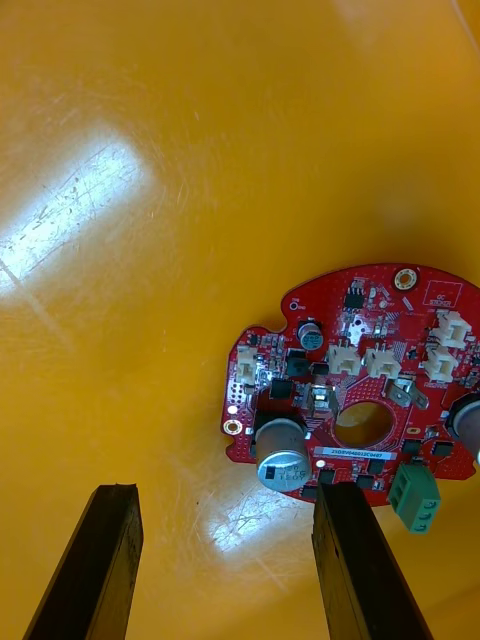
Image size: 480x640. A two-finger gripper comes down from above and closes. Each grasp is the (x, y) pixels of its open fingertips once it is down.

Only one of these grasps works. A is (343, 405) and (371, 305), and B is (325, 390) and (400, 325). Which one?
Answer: A

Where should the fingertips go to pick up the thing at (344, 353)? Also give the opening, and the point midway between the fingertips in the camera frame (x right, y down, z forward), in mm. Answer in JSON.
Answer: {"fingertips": [[351, 399], [371, 314]], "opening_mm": 29, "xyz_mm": [38, 14, 114]}

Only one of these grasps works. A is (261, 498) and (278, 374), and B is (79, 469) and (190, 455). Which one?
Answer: A

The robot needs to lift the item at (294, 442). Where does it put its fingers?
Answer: [[221, 449], [341, 434]]

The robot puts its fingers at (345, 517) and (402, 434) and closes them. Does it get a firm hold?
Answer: No

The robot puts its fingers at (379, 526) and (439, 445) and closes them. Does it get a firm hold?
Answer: Yes

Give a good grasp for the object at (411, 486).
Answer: [[364, 486], [454, 492]]

